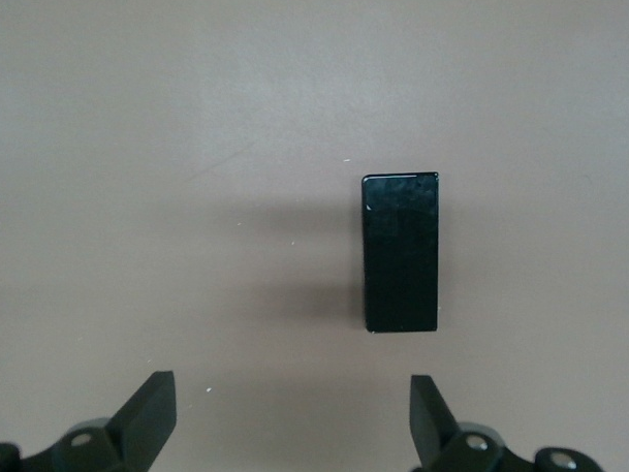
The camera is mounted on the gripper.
Q1. How far apart are the phone at (401,253) and point (322,372) in real space, point to point in cm?
A1. 15.1 cm

Q2. Tell me the distance between point (248,172) and point (506,41). (Unit: cm)
A2. 26.2 cm

Q3. Say the depth of the phone at (401,253). (Unit: cm)
A3. 38.1 cm

Q4. Guess how far point (322,372) is from the lens. (Unit: cm)
A4. 41.9 cm

Q5. How far is point (63,457) from point (336,63) in cm?
A5. 34.3 cm

